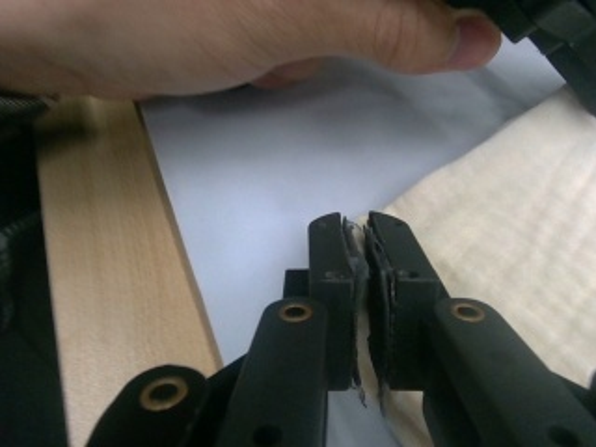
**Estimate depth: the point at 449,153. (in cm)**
13.8 cm

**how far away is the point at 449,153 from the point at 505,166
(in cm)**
1.9 cm

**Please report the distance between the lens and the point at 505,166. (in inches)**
5.1 in

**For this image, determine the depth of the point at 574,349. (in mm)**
83 mm

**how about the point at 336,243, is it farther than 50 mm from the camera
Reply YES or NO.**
YES

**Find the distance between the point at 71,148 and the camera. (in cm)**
16.6 cm

